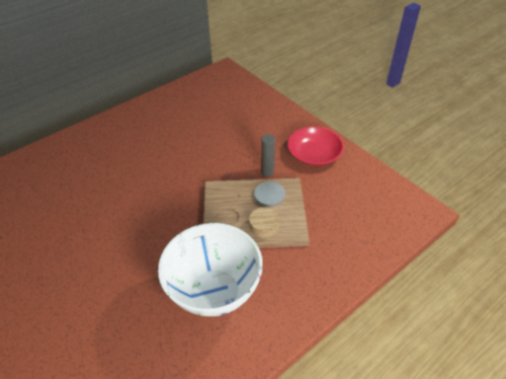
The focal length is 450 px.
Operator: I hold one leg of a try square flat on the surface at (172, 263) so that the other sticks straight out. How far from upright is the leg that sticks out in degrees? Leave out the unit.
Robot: 69
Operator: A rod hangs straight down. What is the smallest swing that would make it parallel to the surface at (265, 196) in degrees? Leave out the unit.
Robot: 89
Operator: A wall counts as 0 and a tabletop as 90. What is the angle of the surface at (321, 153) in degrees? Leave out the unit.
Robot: 90
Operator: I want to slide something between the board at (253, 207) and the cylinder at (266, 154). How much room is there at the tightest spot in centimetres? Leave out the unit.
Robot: 1.7
